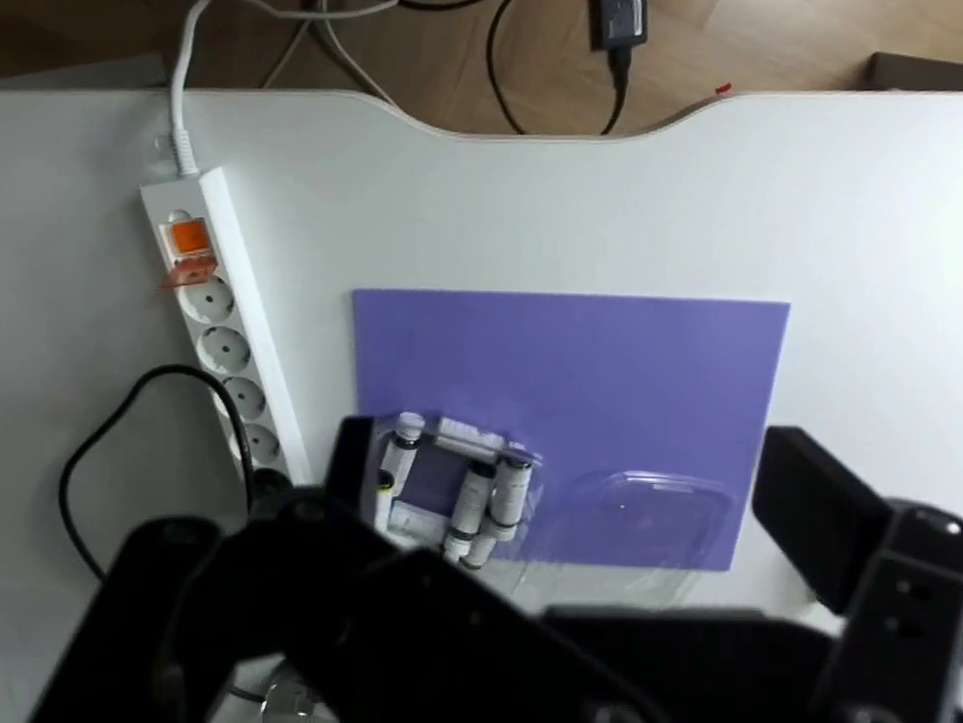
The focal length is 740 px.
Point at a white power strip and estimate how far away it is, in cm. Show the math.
Position in the image: (223, 309)
Endpoints: (194, 345), (267, 323)
Apparent size = sqrt((267 - 194)^2 + (345 - 323)^2) = 76 px
Actual size ≈ 5.6 cm
Depth = focal length * actual size / apparent size = 740 * 5.6 / 76 = 54.5 cm
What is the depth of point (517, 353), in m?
0.579
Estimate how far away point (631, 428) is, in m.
0.602
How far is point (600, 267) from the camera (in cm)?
54.5
